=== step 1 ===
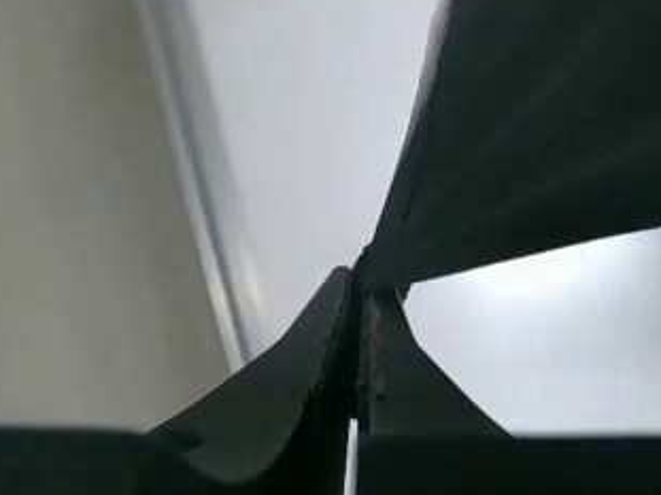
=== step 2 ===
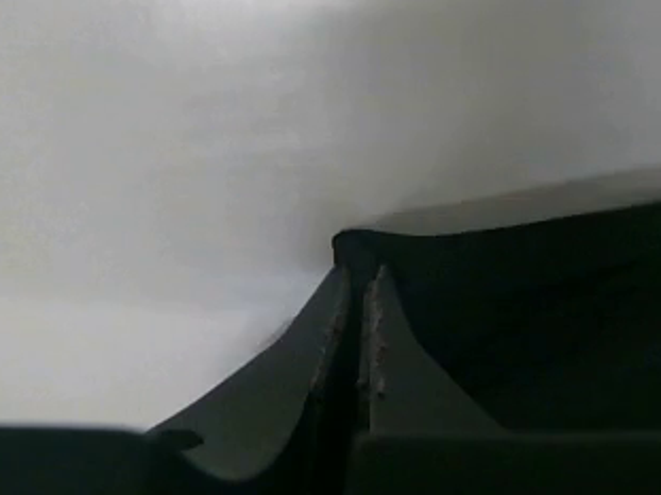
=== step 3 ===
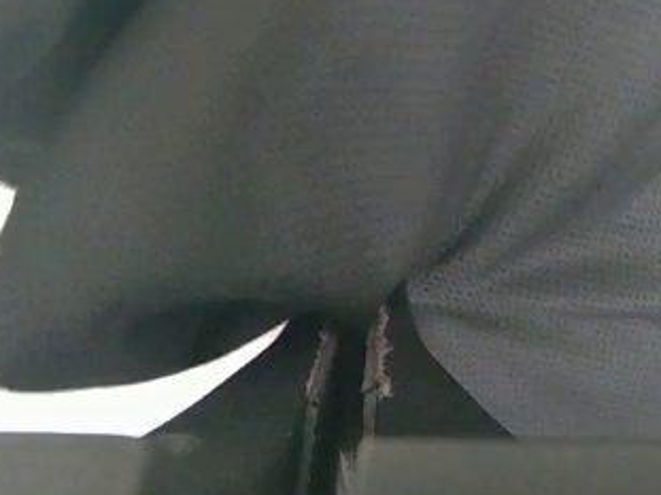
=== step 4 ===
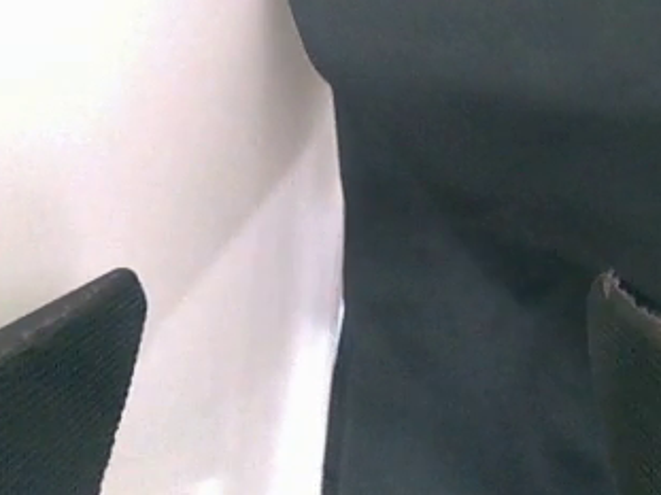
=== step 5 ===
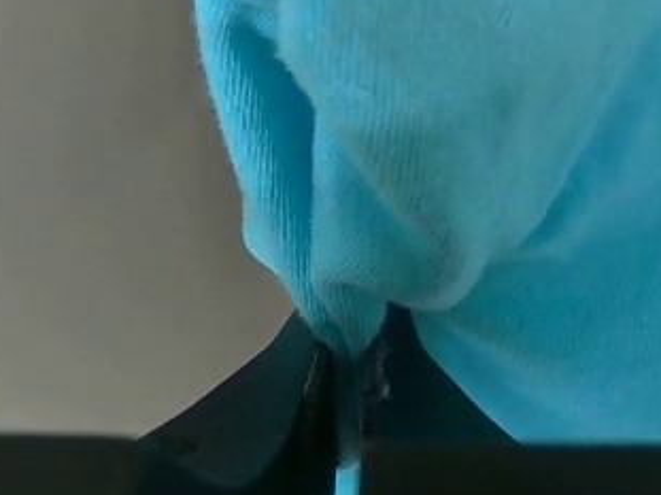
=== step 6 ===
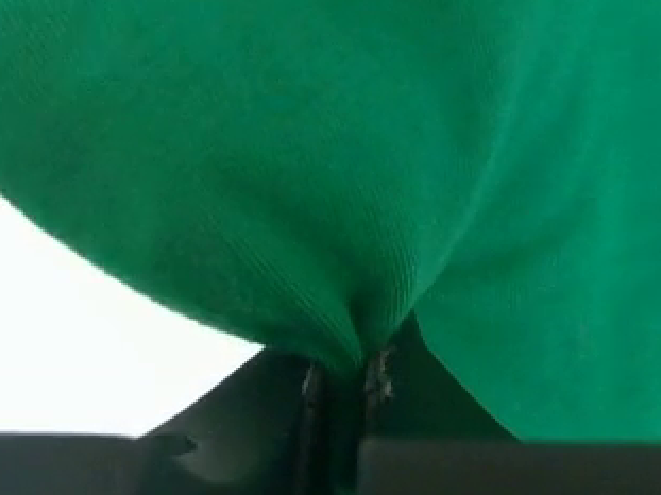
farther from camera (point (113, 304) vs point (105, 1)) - Point (113, 304).
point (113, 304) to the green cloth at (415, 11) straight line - 5 inches.
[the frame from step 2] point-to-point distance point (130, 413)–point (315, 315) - 3 inches.
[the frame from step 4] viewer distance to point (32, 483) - 4 inches.
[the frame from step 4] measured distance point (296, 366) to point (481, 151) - 4 inches.
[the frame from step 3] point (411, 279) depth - 5 inches.
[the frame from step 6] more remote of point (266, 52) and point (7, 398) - Point (7, 398).
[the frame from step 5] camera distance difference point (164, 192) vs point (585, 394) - 4 inches.
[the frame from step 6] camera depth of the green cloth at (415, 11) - 5 inches.
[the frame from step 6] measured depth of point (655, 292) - 7 inches.
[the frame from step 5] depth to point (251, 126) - 4 inches.
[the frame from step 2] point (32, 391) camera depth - 7 inches.
